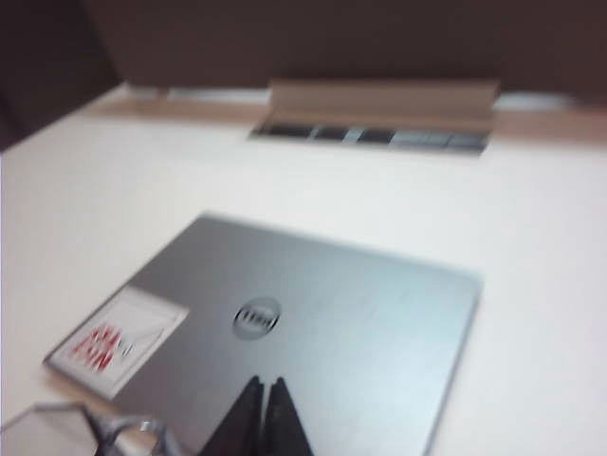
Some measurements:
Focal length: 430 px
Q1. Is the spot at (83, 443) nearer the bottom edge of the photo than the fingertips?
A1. yes

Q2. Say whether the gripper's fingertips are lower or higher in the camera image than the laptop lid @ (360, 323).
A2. lower

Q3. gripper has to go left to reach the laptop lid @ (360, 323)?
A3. no

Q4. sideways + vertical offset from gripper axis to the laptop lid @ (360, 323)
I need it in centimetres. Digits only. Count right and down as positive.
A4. [4.7, 16.6]

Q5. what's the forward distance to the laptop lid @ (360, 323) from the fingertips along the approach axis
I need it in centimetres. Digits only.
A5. 19.4

